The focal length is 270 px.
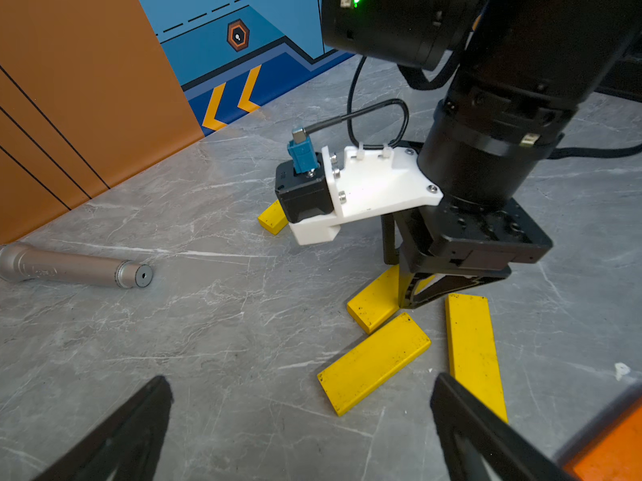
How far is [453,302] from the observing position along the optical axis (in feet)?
0.788

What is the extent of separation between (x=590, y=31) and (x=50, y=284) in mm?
526

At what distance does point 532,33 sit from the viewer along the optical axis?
111 mm

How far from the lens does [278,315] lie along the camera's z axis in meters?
0.267

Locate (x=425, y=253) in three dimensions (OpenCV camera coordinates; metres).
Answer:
(0.060, 0.007, 0.161)

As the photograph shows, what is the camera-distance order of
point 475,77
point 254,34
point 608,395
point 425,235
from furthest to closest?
1. point 254,34
2. point 608,395
3. point 425,235
4. point 475,77

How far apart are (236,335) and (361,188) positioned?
18.5 cm

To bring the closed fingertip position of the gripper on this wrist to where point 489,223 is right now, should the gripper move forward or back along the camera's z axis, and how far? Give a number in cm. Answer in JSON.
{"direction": "forward", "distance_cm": 6.0}

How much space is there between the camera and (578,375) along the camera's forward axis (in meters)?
0.212

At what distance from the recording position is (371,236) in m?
0.309

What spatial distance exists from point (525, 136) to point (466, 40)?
0.162 ft

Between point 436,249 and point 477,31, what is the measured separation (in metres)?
0.097

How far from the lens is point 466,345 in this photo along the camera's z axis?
0.219 m

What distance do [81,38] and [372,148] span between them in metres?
0.478

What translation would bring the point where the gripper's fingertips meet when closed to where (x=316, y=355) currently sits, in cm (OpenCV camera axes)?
(0.2, 4.6, 14.5)

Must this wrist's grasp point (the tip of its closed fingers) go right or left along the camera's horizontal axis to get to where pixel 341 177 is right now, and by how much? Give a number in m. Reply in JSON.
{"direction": "right", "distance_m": 0.018}

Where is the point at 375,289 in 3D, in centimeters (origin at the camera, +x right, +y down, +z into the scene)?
(4.9, 4.2, 25.5)

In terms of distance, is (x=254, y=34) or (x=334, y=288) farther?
(x=254, y=34)

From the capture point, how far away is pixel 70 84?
1.236 feet

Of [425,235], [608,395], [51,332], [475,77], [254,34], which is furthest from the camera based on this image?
[254,34]

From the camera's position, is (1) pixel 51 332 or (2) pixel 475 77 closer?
(2) pixel 475 77

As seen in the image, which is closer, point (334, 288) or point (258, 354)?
point (258, 354)

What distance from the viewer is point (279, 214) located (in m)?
0.330

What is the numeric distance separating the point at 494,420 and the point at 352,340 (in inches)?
6.93

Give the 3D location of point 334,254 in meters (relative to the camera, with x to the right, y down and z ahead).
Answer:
(0.014, 0.014, 0.301)

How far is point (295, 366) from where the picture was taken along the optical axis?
9.37 inches

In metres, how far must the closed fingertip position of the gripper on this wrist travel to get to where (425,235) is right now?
0.113
